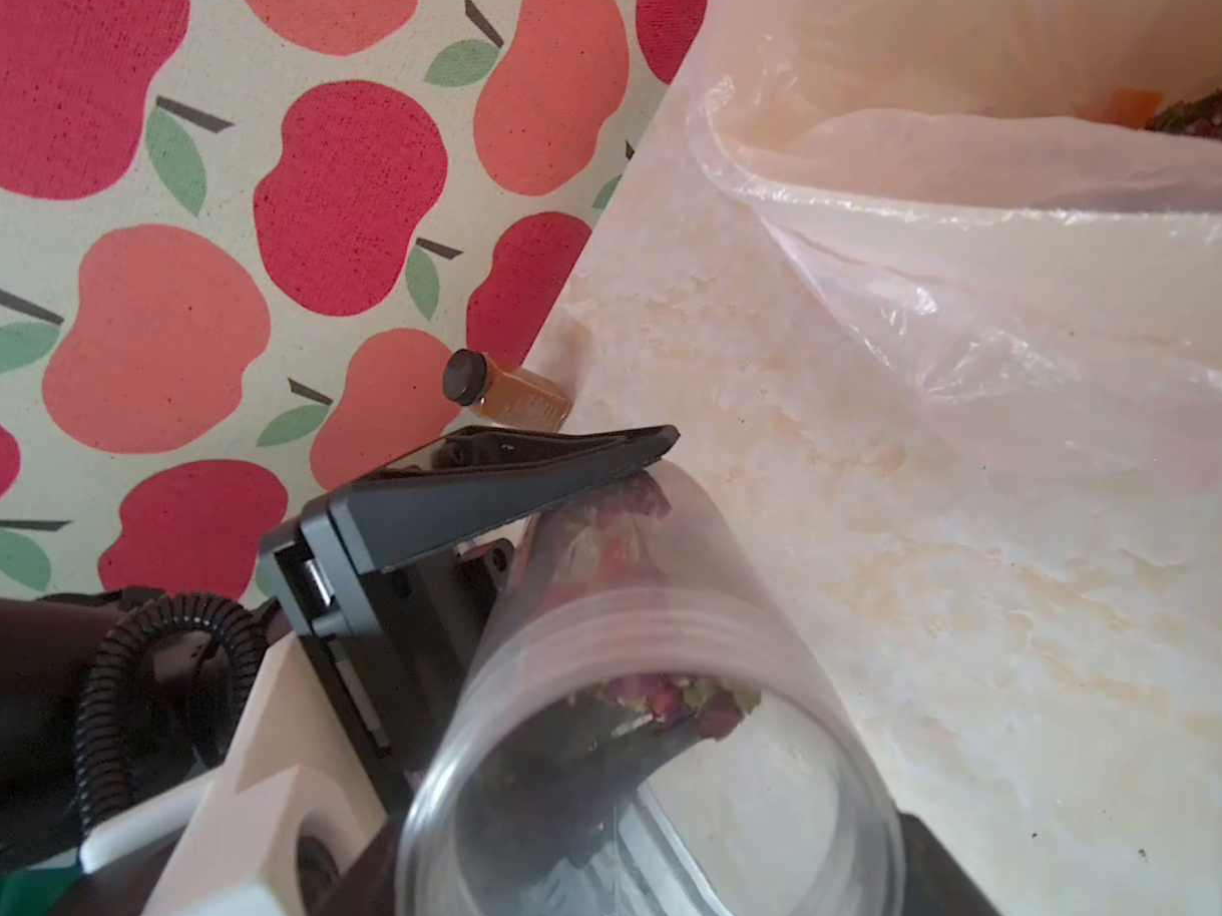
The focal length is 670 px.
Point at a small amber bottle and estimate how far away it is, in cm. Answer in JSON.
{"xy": [510, 396], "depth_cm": 57.2}
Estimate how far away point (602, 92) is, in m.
0.652
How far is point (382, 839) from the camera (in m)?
0.087
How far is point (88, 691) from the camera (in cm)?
15.3
